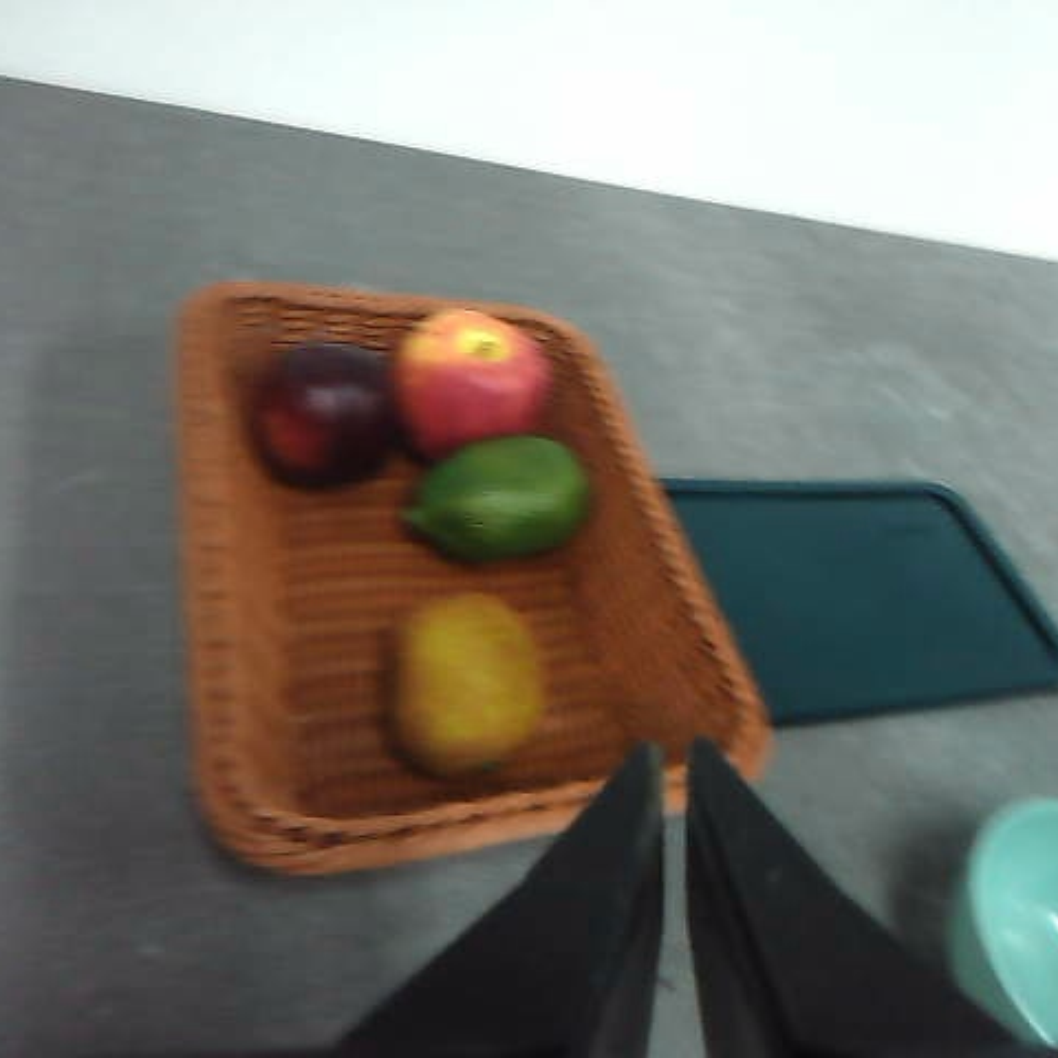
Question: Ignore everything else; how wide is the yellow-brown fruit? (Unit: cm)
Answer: ~5.4 cm.

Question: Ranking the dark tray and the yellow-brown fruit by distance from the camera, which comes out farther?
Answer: The dark tray.

